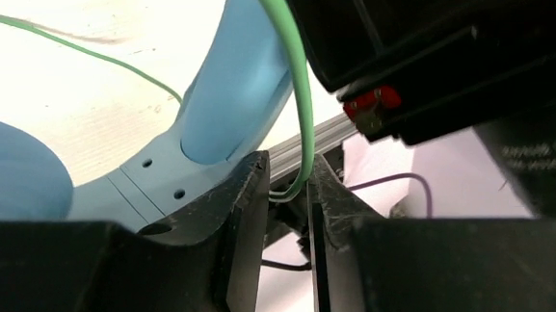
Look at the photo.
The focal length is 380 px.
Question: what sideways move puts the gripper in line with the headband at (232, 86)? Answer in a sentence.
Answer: To be in line with the headband at (232, 86), the fingertips should slide 1.9 cm left.

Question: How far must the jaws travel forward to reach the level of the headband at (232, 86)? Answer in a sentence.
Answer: The fingertips would come level with the headband at (232, 86) after a forward move of 1.3 cm.

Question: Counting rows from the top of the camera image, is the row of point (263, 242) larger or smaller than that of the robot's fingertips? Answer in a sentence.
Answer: The row number is larger for point (263, 242).

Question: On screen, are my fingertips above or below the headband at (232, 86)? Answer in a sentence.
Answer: The fingertips appear below the headband at (232, 86) in the photo.

